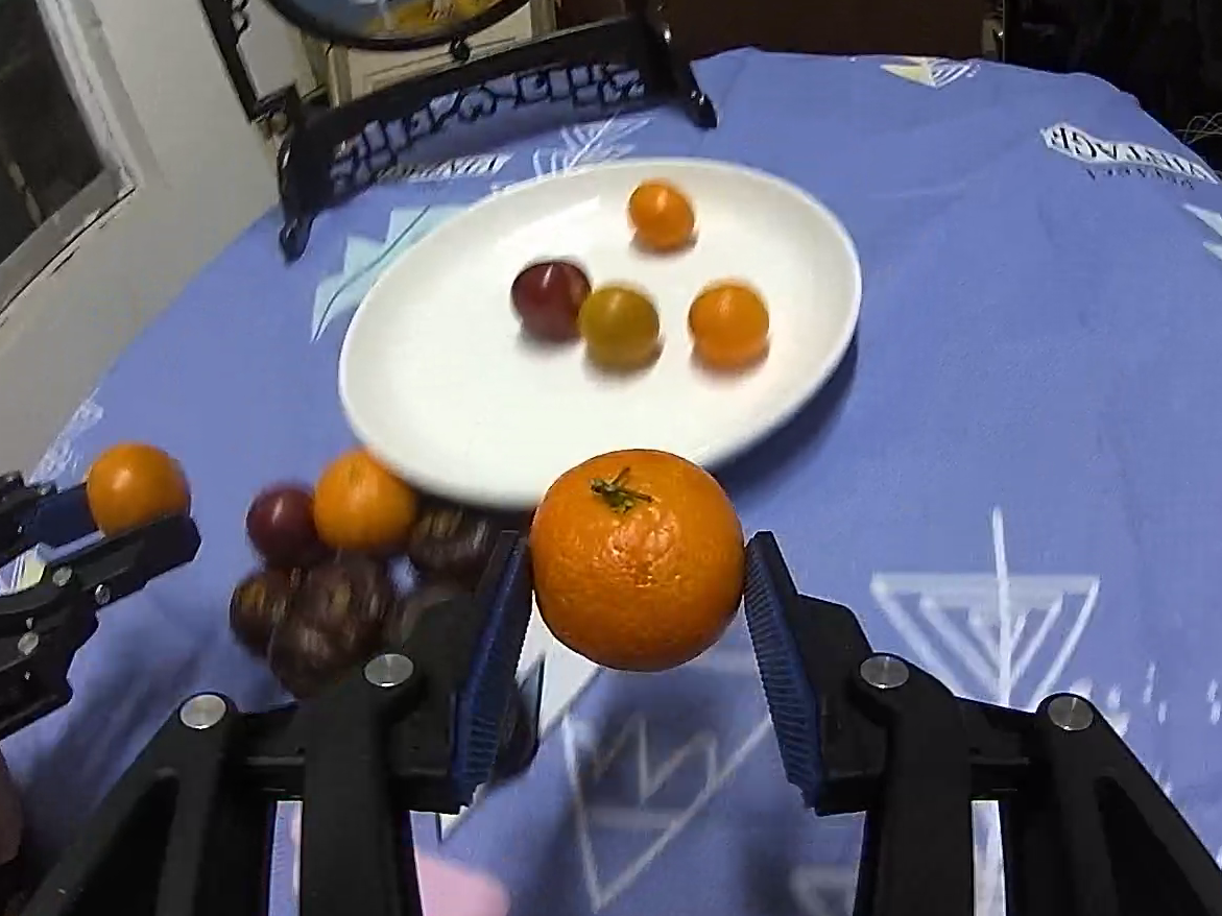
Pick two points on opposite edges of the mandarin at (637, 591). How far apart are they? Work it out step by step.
Real size ≈ 4.2 cm
Edge pixels: (637, 450), (637, 672)
Size in the image = 672 - 450 = 222 px
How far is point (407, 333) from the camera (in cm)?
33.4
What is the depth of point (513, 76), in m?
0.514
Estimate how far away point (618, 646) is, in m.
0.109
